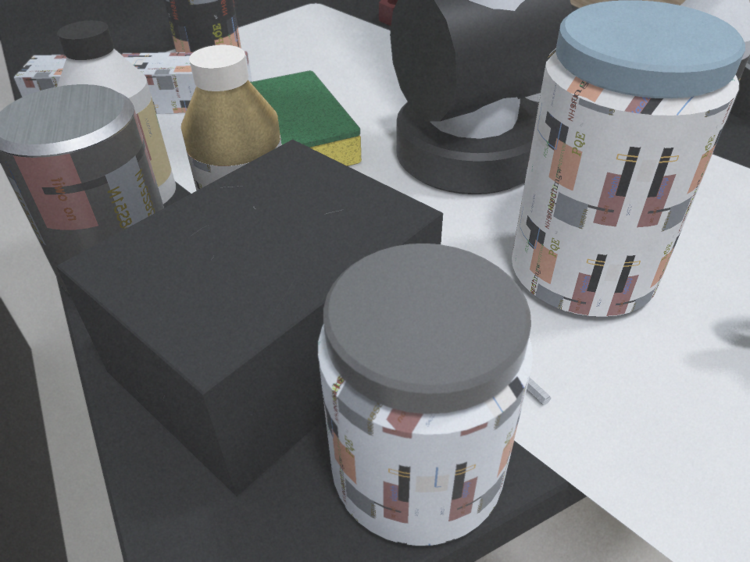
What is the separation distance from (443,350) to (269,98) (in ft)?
1.196

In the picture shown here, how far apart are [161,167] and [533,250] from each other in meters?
0.265

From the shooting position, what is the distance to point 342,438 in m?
0.237

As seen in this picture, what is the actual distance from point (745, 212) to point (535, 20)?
0.201m

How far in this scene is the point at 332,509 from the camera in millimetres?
285

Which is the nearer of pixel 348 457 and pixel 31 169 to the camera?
pixel 348 457

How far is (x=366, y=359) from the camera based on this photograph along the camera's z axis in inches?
8.14

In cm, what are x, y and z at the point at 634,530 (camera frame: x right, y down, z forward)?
(11.4, 11.0, 27.5)

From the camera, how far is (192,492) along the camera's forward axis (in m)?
0.292

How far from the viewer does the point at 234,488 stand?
0.931 feet

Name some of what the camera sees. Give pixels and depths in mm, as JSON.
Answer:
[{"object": "can", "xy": [77, 167], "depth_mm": 319}, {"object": "box", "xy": [237, 300], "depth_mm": 271}]

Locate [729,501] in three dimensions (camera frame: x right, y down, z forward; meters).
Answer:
(0.161, 0.100, 0.284)

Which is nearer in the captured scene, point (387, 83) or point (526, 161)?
point (526, 161)

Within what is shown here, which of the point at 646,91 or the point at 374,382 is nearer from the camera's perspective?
the point at 374,382

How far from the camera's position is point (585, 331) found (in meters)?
0.361

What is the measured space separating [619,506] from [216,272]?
0.211 metres

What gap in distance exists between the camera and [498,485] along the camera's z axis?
0.864ft

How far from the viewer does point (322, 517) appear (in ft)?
0.925
